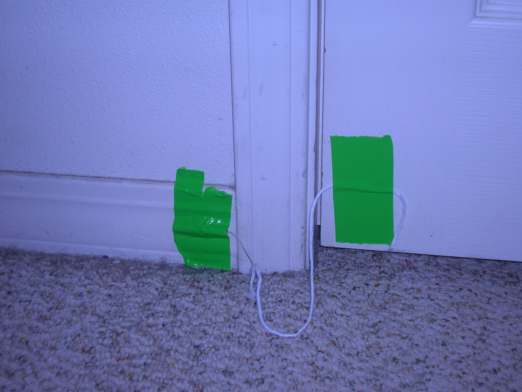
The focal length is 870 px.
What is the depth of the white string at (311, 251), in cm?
67.6
